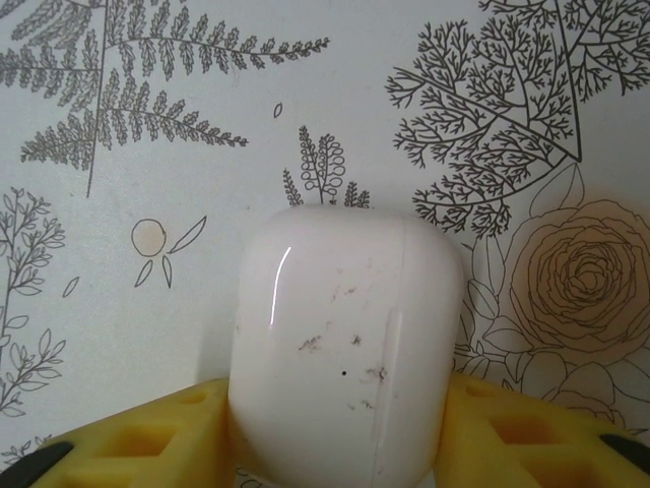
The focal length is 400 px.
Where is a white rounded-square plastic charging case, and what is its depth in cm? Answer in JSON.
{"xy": [350, 292], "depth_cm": 7.3}
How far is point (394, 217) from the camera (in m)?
0.08
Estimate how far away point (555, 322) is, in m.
0.10
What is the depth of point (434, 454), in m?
0.08
